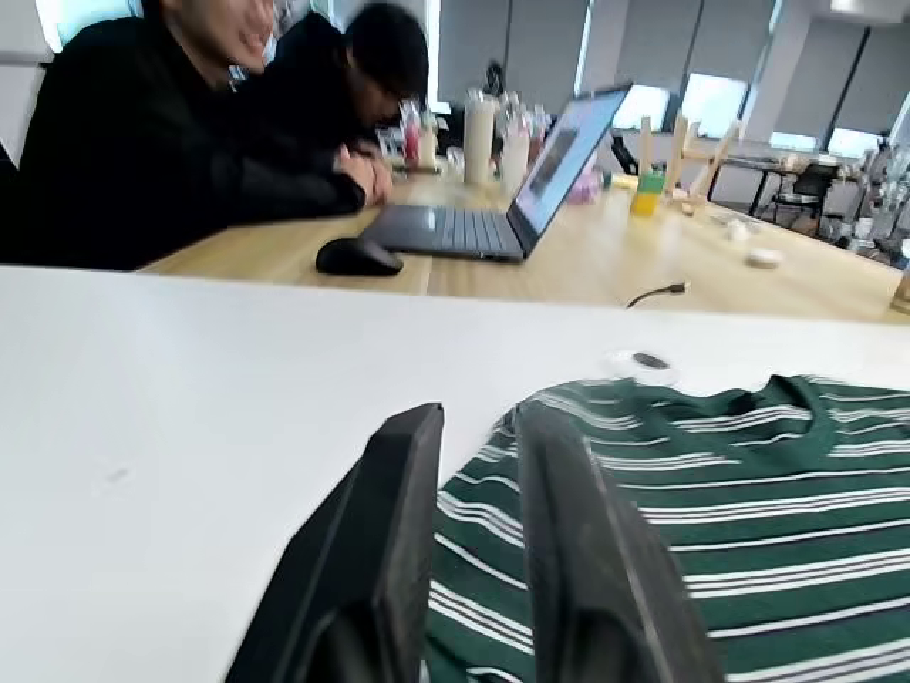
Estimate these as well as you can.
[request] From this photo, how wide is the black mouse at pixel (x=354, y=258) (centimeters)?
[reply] ~3.8 centimeters
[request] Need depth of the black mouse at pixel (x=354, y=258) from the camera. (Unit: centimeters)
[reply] ~45.9 centimeters
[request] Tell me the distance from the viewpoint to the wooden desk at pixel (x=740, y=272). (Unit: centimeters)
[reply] ~60.0 centimeters
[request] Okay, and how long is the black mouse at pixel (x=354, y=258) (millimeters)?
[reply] ~85 millimeters
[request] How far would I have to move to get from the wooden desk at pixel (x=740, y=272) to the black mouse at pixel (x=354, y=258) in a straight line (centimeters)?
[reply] ~52.0 centimeters
